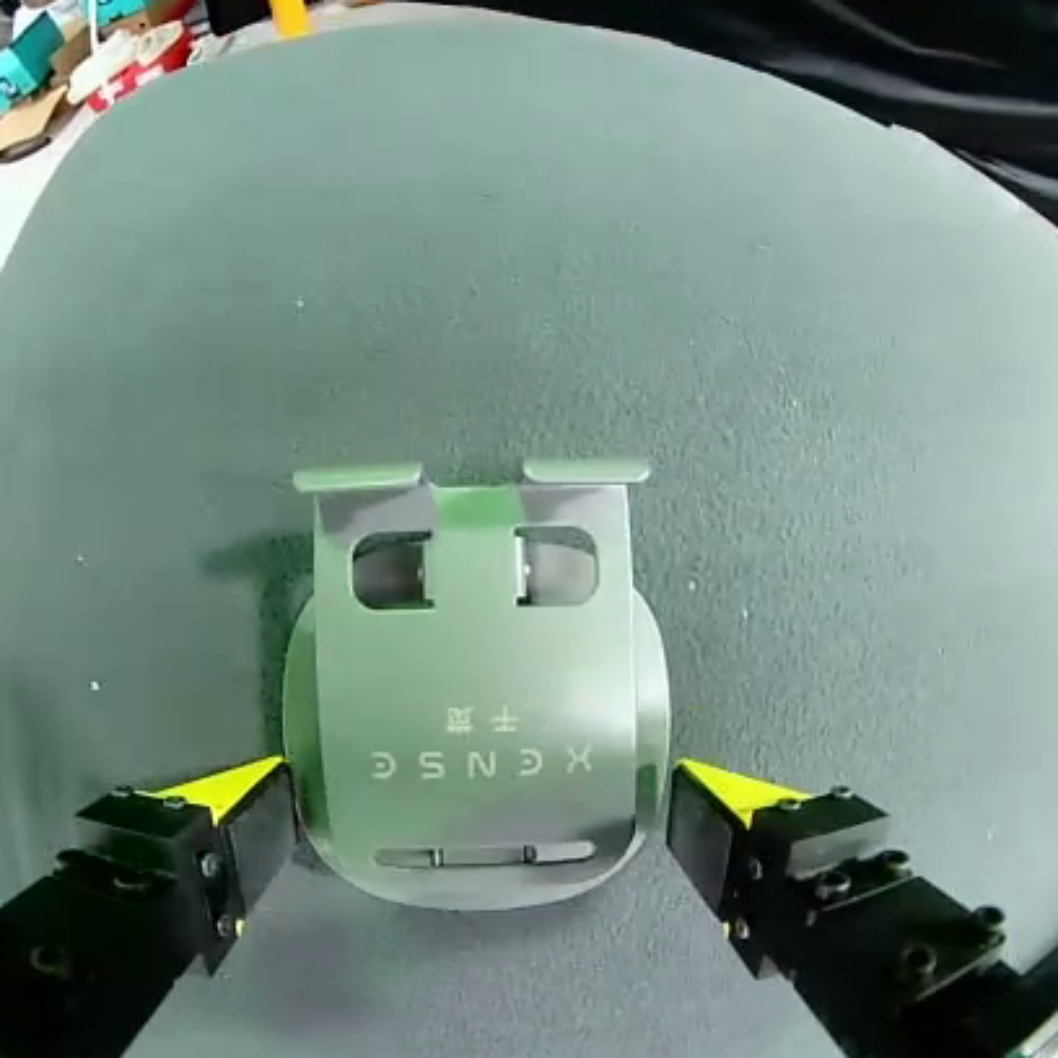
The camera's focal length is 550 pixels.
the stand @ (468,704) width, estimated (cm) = 8.2
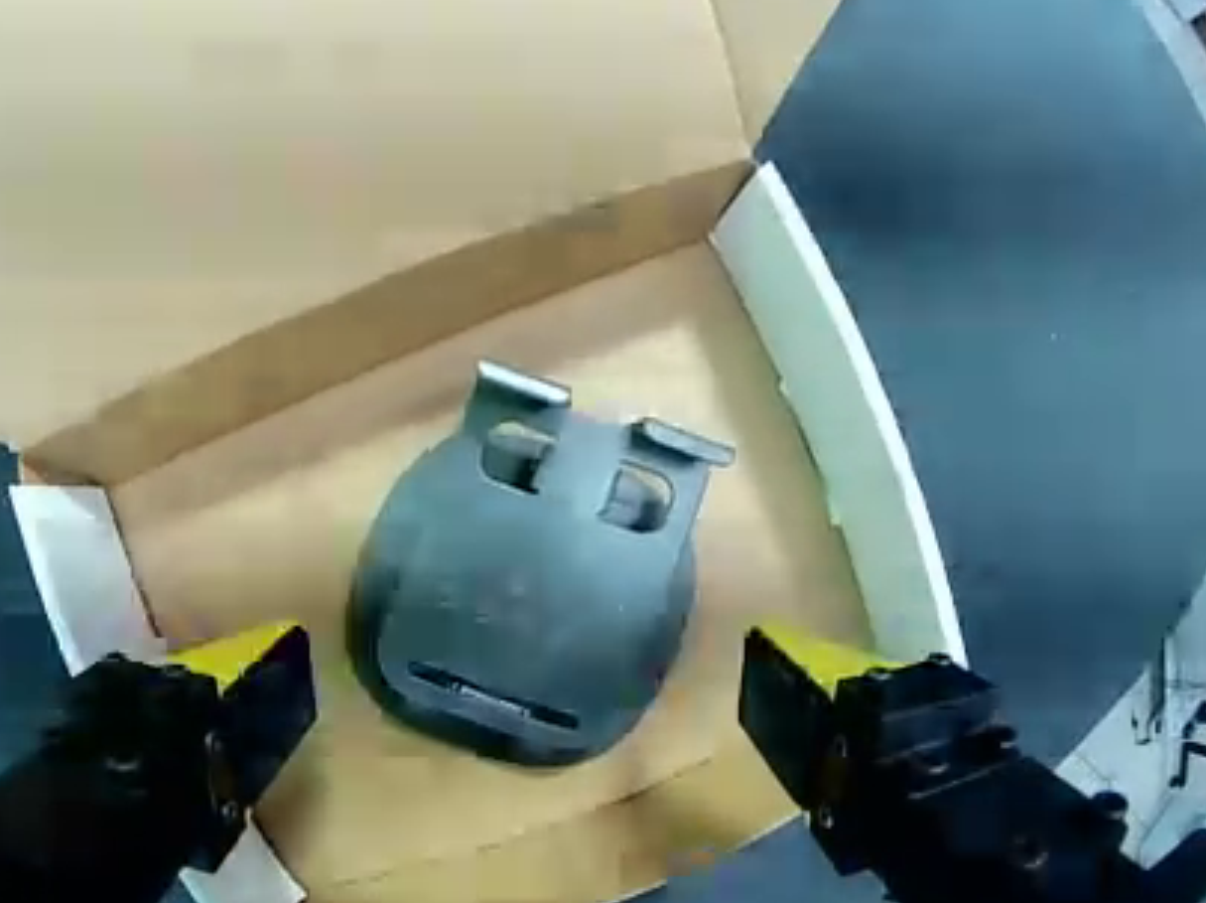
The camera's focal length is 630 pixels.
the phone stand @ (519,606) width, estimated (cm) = 7.7
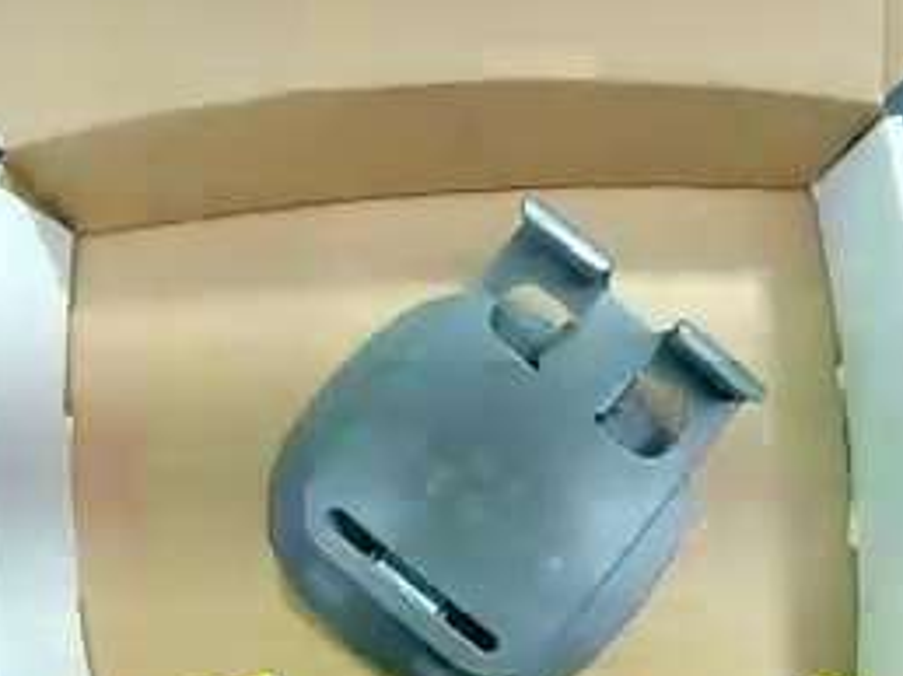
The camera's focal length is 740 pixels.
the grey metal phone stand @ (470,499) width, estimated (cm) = 7.6
